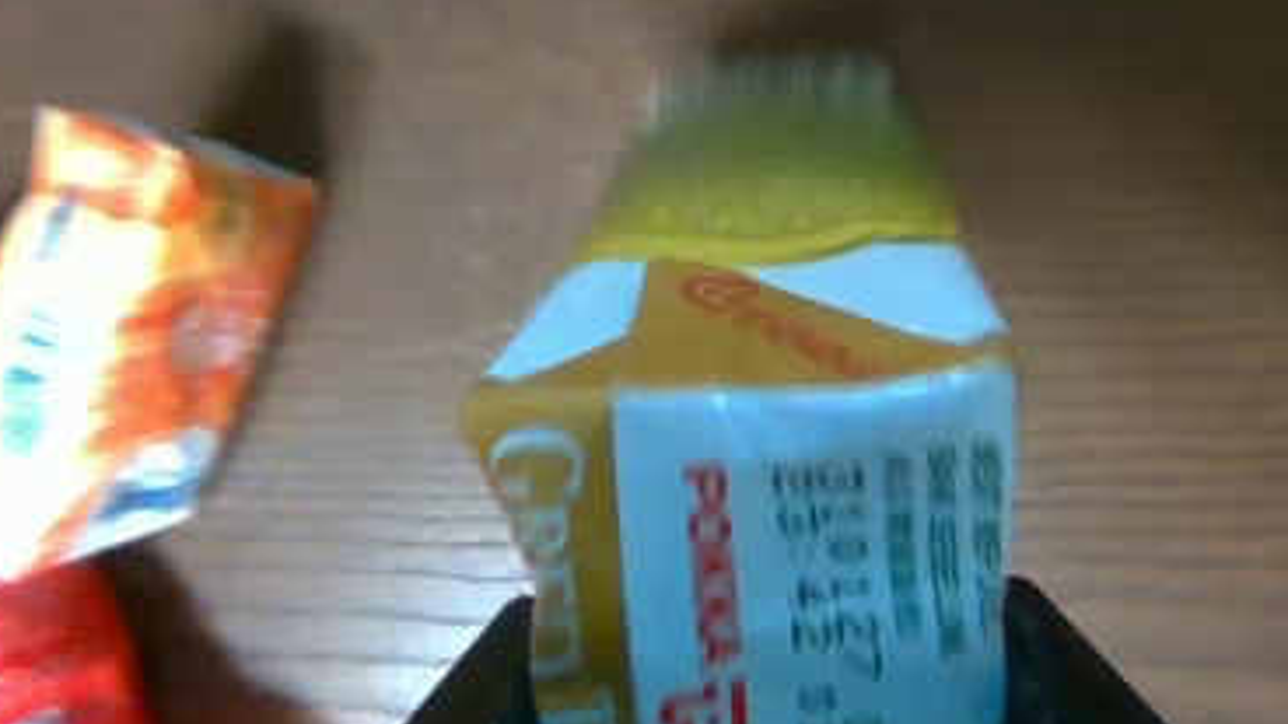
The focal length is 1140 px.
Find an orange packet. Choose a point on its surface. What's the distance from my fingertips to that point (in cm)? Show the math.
Where the fingertips would meet: pixel (746, 688), depth ≈ 9.5 cm
Orange packet: pixel (155, 229), depth ≈ 17.7 cm
Forward = object depth - fingertip depth = 17.7 - 9.5 = 8.2 cm
Right of the fingertips ≈ -9.2 cm
Down from the fingertips ≈ -4.2 cm
Straight-line distance = sqrt(forward^2 + right^2 + down^2) = sqrt(8.2^2 + (-9.2)^2 + (-4.2)^2) = 13.0 cm
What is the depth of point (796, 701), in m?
0.067
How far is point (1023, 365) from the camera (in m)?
0.219
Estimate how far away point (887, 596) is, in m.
0.068
